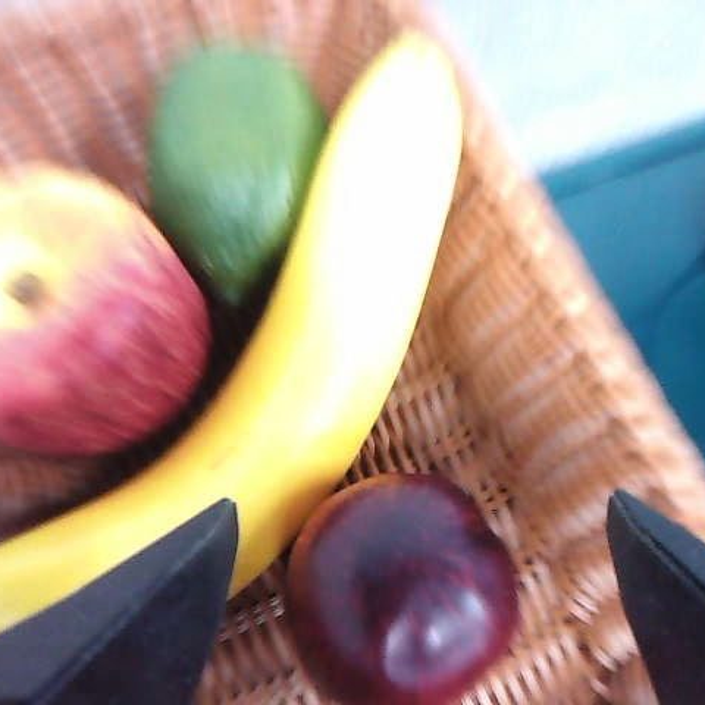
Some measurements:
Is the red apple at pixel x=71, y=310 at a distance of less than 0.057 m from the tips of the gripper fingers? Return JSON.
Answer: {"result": false}
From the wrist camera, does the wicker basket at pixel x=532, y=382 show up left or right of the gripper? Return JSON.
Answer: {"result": "right"}
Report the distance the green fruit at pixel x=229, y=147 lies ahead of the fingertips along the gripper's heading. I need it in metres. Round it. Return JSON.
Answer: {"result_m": 0.10}
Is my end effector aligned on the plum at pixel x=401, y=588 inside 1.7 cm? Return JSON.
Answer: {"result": false}
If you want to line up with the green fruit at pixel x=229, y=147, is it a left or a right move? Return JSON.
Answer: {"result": "left"}
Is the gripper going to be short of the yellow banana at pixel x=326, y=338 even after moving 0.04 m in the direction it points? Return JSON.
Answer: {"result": true}
